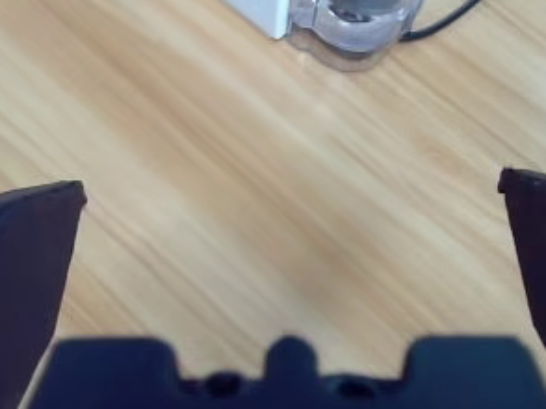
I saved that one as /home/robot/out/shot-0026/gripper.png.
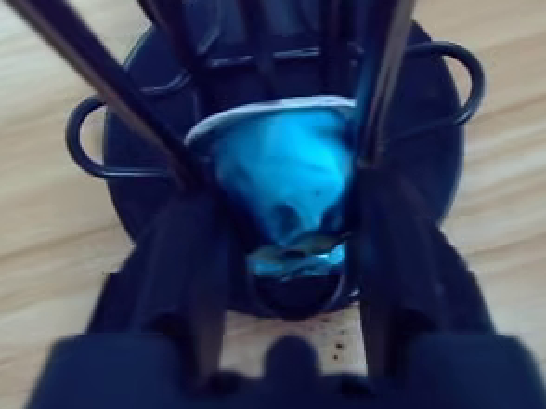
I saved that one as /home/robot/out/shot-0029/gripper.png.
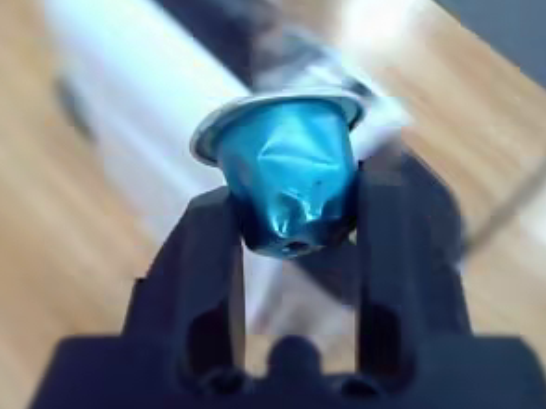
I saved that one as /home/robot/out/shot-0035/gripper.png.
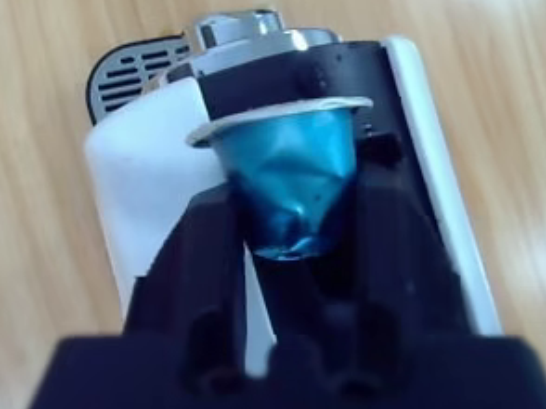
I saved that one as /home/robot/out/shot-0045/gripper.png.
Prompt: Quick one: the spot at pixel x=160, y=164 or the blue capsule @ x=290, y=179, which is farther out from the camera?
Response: spot at pixel x=160, y=164

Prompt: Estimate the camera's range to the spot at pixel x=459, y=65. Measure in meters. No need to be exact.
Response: 0.40

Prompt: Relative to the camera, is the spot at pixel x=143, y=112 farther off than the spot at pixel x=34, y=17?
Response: Nope

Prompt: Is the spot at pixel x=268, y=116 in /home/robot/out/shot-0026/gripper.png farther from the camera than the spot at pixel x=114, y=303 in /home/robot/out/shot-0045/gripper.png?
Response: Yep

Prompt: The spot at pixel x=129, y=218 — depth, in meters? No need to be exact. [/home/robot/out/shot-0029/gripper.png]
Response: 0.17

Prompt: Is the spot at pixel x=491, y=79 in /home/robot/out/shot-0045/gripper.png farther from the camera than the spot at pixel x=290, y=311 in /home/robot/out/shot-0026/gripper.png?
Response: Yep

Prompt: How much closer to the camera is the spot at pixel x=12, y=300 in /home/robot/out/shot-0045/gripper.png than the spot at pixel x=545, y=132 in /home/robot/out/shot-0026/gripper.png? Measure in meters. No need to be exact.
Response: 0.09

